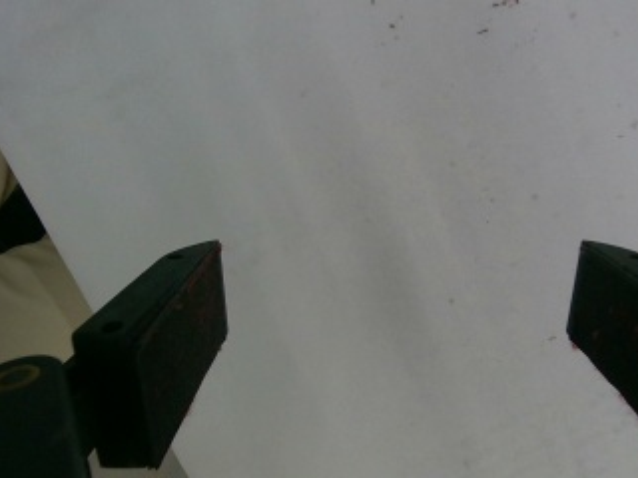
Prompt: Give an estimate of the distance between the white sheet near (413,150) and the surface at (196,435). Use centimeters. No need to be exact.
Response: 19 centimeters

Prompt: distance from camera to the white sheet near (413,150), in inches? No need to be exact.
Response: I'd estimate 8 inches.

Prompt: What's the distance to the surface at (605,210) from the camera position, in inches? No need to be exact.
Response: I'd estimate 8 inches.

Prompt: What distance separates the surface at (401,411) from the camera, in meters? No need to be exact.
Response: 0.23 meters from the camera.

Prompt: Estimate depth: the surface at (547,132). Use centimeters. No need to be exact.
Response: That's 19 centimeters.

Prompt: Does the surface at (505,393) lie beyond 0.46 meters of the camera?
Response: No.

